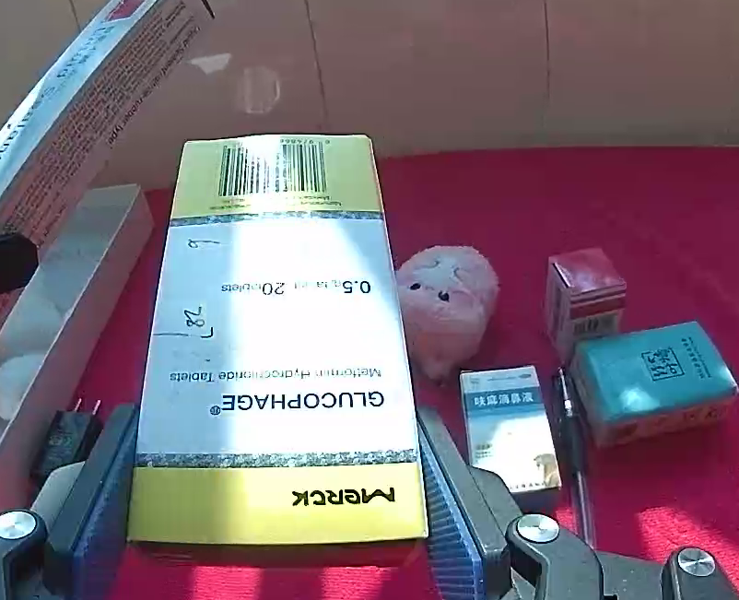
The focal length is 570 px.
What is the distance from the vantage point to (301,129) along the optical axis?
18.63 inches

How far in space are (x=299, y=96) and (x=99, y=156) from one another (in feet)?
0.979

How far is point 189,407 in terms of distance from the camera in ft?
0.345

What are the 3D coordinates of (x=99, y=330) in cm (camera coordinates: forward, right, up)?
(34.2, -17.5, -2.1)

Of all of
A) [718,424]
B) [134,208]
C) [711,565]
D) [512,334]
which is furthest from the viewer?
[134,208]

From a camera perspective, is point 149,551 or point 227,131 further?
point 227,131

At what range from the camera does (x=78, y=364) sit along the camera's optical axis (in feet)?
1.025

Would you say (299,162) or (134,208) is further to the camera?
(134,208)

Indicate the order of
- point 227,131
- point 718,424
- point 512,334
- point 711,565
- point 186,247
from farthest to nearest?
point 227,131, point 512,334, point 718,424, point 186,247, point 711,565

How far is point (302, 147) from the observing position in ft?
0.500

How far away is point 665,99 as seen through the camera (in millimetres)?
451

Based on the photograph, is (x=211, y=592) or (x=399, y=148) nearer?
(x=211, y=592)

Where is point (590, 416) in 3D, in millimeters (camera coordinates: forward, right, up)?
(246, 103, -53)

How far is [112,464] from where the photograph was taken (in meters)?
0.090

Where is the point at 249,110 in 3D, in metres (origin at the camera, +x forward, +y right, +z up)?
(0.460, -0.099, 0.162)

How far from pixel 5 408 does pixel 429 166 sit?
0.366m

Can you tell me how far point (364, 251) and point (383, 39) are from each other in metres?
0.354

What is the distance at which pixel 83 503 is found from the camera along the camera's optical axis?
77 mm

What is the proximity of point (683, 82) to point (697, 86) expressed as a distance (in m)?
0.017

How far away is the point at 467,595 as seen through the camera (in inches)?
2.98

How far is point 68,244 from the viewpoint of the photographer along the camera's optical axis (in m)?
0.440

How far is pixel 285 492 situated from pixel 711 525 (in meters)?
0.211

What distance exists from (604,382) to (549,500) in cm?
5.9
